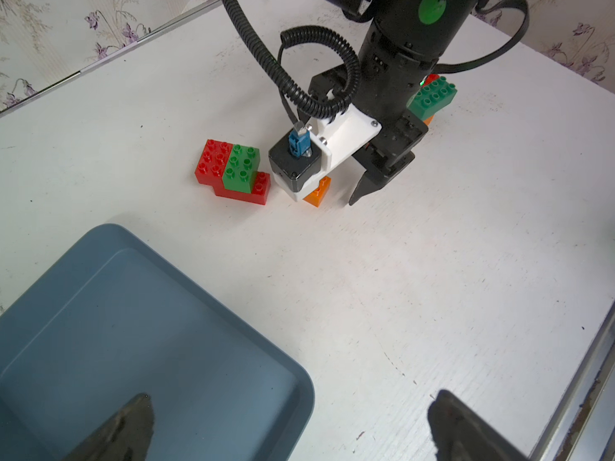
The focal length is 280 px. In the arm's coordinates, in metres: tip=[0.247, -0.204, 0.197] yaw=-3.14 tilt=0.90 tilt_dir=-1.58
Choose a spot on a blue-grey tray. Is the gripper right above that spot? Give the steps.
Blue-grey tray: pixel (124, 303)
Going straight down, the gripper lands at: (290, 393)
Offset right in the picture ~ -0.175 m
Offset up in the picture ~ 0.080 m
Picture right, in the arm's axes = (cos(yaw), sin(yaw)) = (cos(-3.14), sin(-3.14)) = (-1.000, -0.002)
Picture up, in the arm's axes = (-sin(yaw), cos(yaw)) = (0.002, -1.000)
Move = offset right * picture right + offset up * picture up = -0.175 * (-1.000, -0.002) + 0.080 * (0.002, -1.000) = (0.175, -0.080) m
New position = tip + move = (0.247, -0.204) + (0.175, -0.080) = (0.422, -0.284) m
Length of the move = sqrt(0.175**2 + (-0.080)**2) = 0.192 m
Lined up (within 0.02 m)? 0.192 >= 0.02, so no
